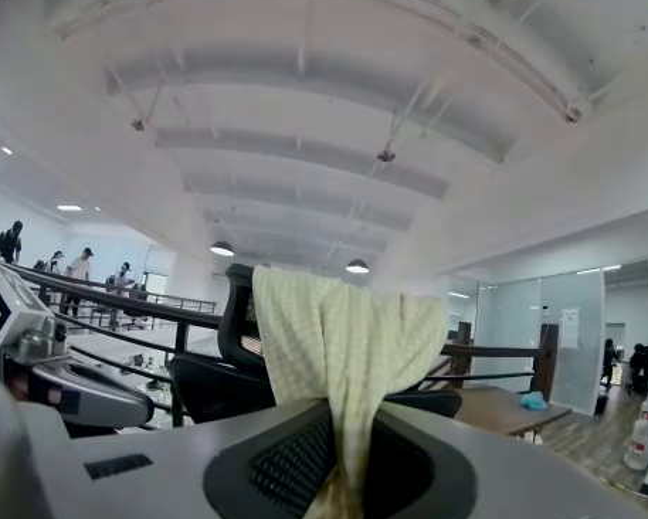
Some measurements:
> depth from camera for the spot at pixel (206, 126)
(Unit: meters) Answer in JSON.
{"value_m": 3.08}
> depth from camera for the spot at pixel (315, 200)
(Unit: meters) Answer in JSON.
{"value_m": 4.62}
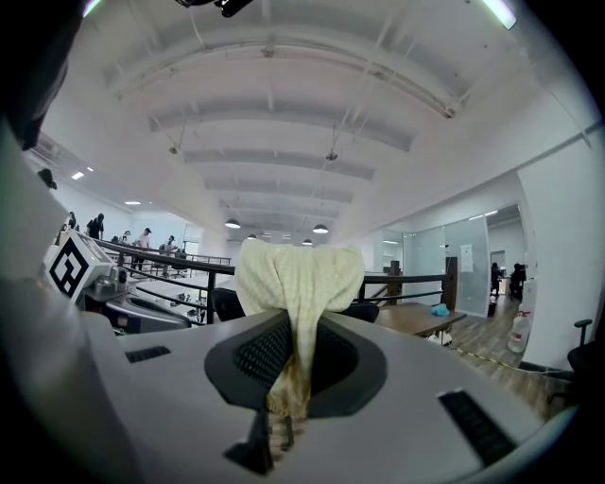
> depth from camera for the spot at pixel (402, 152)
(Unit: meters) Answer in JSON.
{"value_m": 2.45}
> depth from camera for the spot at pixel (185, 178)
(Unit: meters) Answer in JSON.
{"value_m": 3.63}
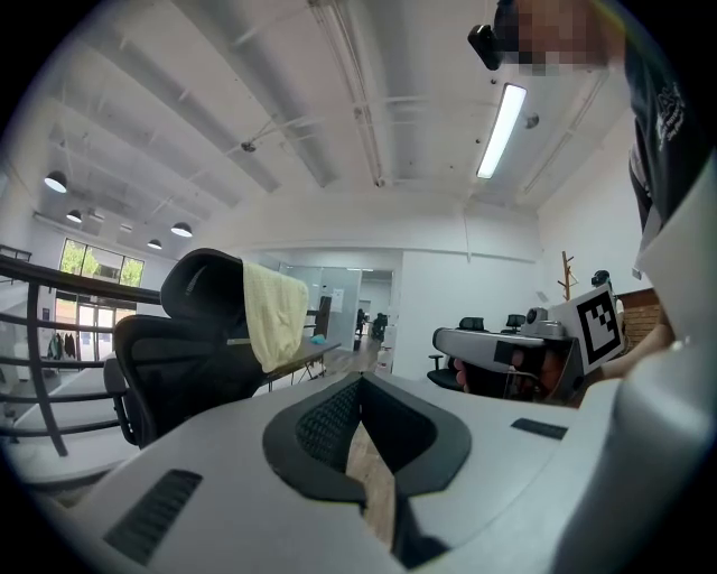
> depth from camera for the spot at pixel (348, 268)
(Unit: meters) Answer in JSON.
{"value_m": 4.13}
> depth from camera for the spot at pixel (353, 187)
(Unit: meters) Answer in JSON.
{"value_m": 2.93}
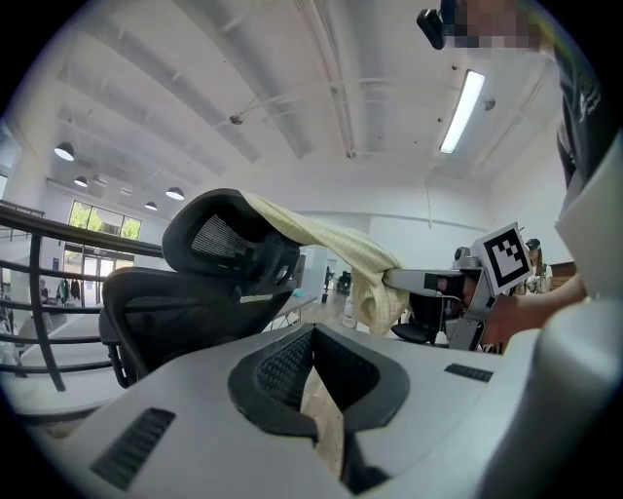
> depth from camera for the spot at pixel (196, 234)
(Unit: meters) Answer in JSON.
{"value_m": 0.20}
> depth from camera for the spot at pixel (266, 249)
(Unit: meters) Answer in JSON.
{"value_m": 0.28}
